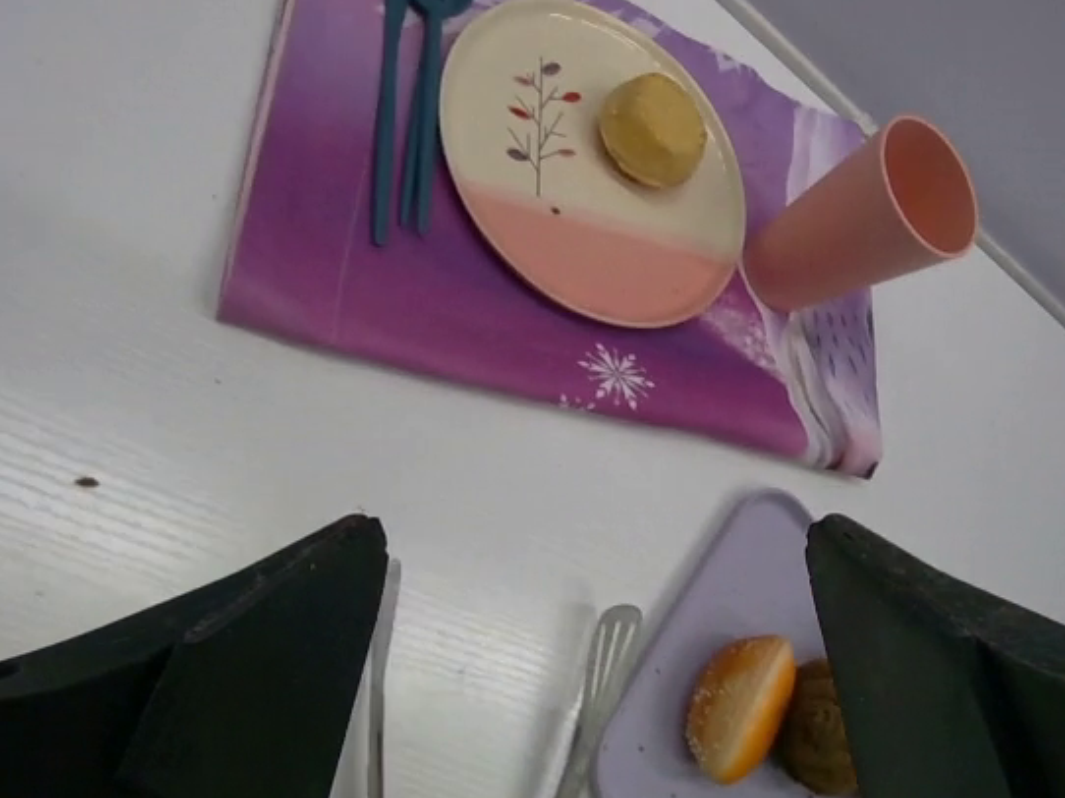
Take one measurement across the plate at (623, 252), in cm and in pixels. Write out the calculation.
Physical size ≈ 20.7 cm
Edges: (462, 32), (719, 289)
Size in pixels = √((719 - 462)² + (289 - 32)²) = 363 px
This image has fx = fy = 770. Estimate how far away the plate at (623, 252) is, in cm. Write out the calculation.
Depth = focal length · physical size / size in pixels = 770 · 20.7 / 363 = 43.9 cm
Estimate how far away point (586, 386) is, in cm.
41.0
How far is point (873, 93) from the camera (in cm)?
64.3
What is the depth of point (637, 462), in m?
0.438
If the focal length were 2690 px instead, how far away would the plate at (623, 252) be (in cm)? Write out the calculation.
Depth = focal length · physical size / size in pixels = 2690 · 20.7 / 363 = 153.4 cm
